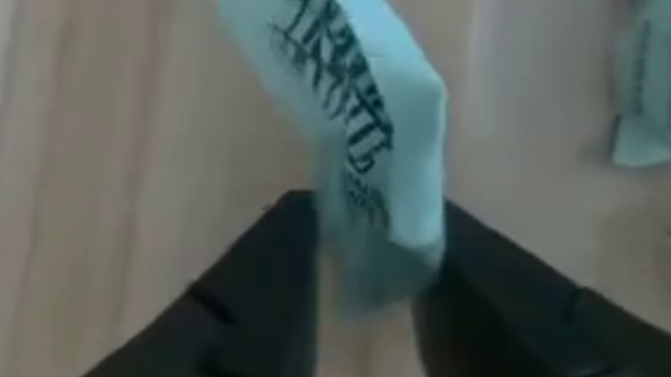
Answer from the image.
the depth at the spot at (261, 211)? 11.5 cm
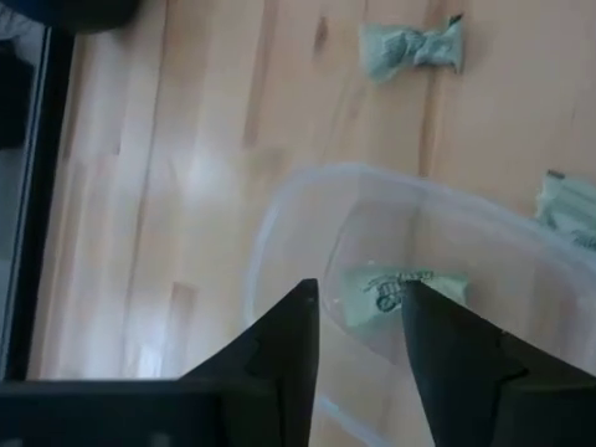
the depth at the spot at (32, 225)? 38.2 cm
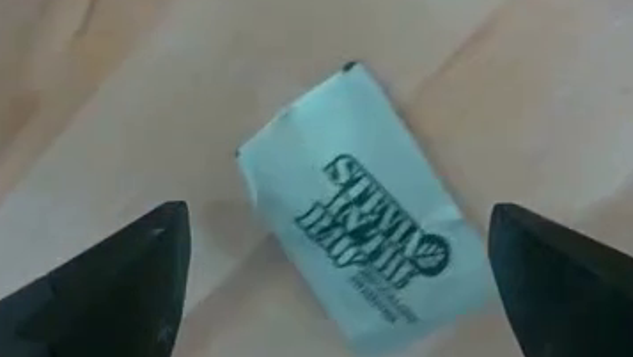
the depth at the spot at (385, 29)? 10.2 cm
